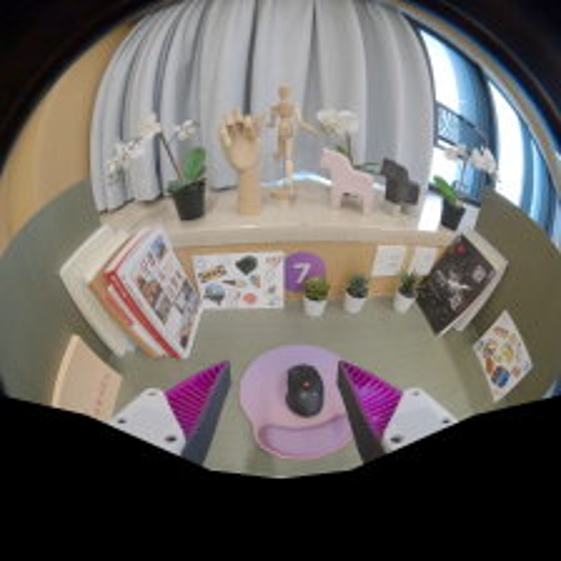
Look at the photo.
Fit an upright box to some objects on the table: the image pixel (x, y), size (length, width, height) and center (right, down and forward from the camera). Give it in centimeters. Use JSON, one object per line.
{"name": "small potted succulent", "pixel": [316, 291], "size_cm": [6.1, 4.0, 9.5], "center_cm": [8.4, 4.5, 51.7]}

